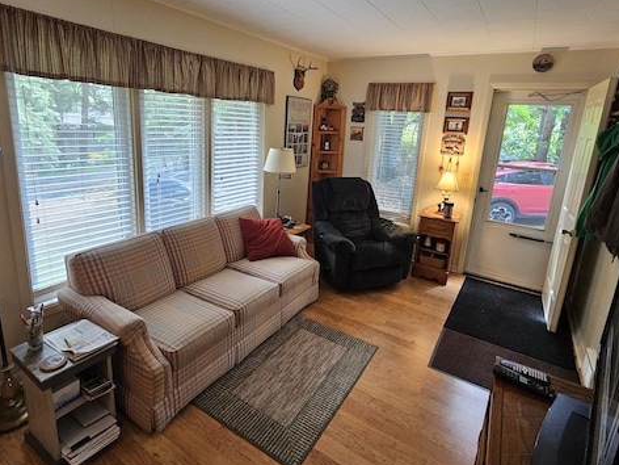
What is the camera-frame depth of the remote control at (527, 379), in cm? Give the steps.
Edges: (493, 364), (555, 392)
Real size parallel to the image plane: about 26.4 cm
Size in the image = sqrt((555 - 493)^2 + (392 - 364)^2) = 68 px
Focal length: about 350 px
Depth = focal length * real size / size in the image = 350 * 26.4 / 68 = 135.9 cm
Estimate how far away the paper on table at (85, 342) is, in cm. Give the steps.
Edges: (43, 340), (118, 337)
Real size parallel to the image plane: about 37.7 cm
Size in the image = sqrt((118 - 43)^2 + (340 - 337)^2) = 75 px
Depth = focal length * real size / size in the image = 350 * 37.7 / 75 = 175.9 cm
